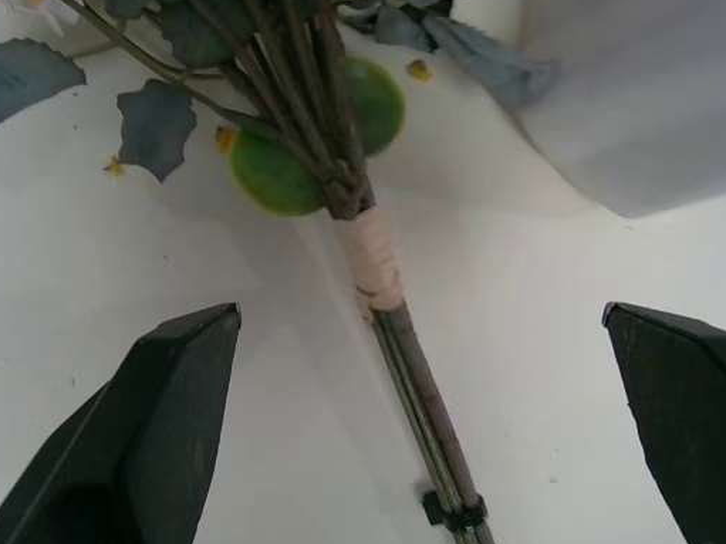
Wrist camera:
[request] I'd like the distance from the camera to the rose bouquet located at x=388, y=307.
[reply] approx. 5.9 inches
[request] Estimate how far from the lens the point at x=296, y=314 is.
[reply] approx. 6.2 inches
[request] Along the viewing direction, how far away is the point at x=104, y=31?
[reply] approx. 5.5 inches
